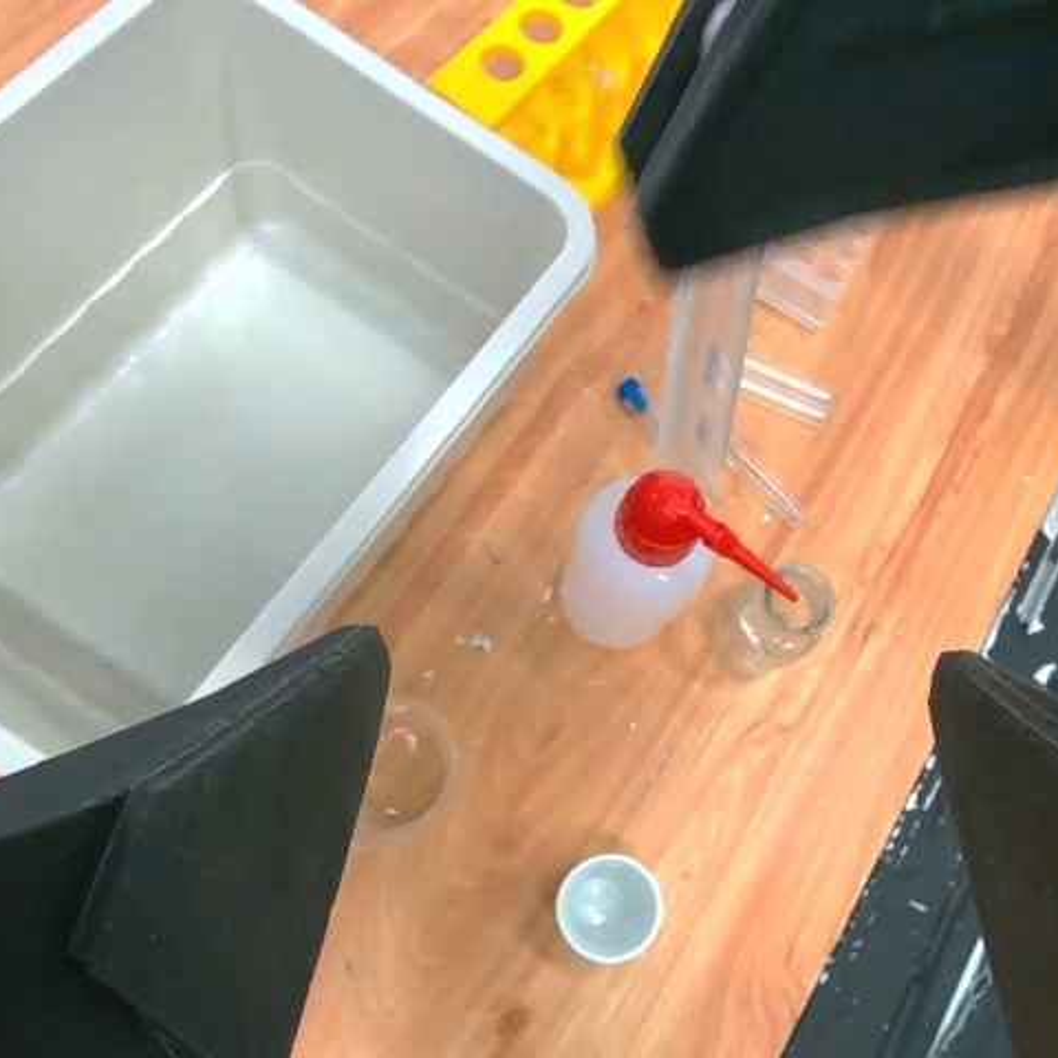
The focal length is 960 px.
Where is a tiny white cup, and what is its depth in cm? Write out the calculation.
Pixel: (611, 904)
Edge pixels: (585, 860), (633, 957)
Apparent span = √((633 − 585)² + (957 − 860)²) = 108 px
True span ≈ 4.5 cm
Distance from the camera = focal length × true span / apparent span = 960 × 4.5 / 108 = 40.0 cm
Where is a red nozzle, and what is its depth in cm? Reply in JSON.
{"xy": [664, 523], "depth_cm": 35.2}
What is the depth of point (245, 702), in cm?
11.0
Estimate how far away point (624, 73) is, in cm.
51.0
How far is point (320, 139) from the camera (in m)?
0.435
